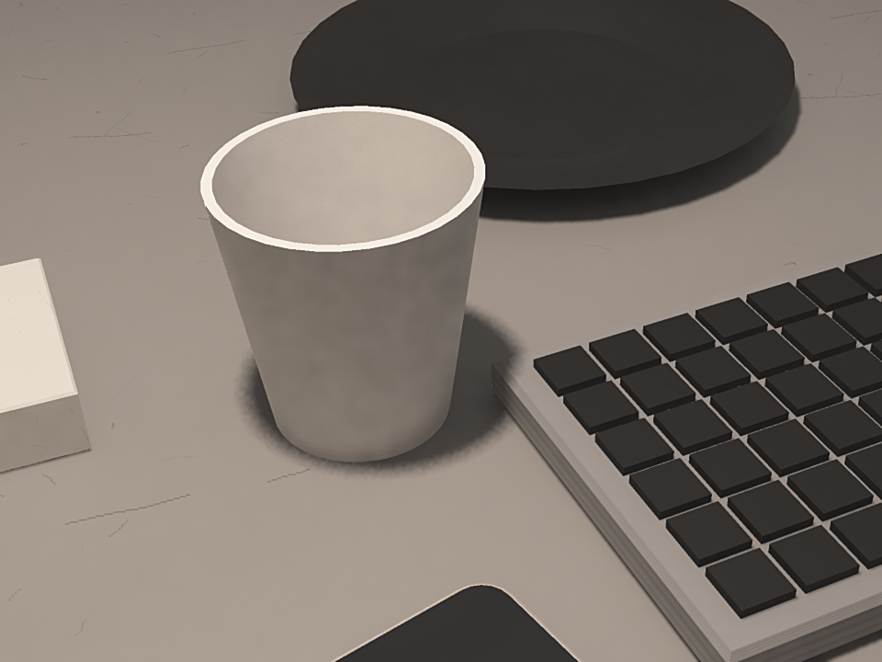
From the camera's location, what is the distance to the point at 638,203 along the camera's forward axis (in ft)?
1.73

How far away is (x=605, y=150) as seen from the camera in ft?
1.81

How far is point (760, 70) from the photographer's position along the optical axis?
1.904 ft

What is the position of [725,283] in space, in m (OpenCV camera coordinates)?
(0.097, -0.016, 0.484)

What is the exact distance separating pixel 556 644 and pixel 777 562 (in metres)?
0.06

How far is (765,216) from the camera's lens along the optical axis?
51.8 cm

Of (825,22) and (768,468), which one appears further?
(825,22)

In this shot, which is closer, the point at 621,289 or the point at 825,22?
the point at 621,289

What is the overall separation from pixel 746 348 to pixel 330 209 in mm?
133

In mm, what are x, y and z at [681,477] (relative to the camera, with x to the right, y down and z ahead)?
(65, 40, 382)

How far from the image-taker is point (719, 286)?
0.48 m

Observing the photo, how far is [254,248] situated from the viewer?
0.37 meters

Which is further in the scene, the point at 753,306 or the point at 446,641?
the point at 753,306

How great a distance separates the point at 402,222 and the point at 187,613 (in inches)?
5.30

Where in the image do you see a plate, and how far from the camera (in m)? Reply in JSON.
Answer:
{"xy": [559, 80], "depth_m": 0.601}

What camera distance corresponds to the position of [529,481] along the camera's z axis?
0.41m

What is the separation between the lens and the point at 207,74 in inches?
24.57

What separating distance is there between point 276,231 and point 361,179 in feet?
0.10
